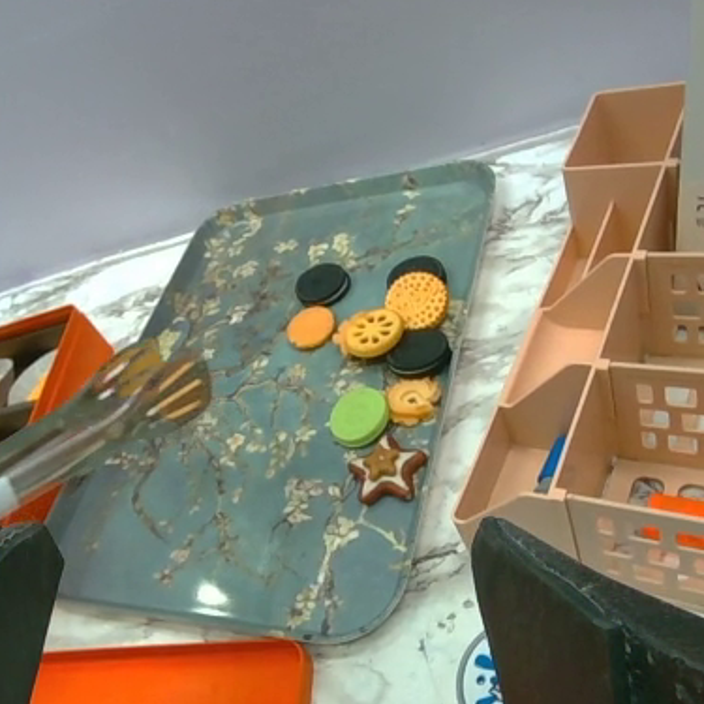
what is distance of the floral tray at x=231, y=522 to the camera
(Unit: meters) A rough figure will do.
roughly 0.52 m
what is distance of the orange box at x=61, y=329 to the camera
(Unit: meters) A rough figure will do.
roughly 0.71 m
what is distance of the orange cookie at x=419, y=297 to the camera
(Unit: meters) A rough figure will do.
roughly 0.55 m
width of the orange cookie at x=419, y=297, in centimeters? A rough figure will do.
roughly 5 cm
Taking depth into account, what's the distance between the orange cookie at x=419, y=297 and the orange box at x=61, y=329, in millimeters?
roughly 355 mm
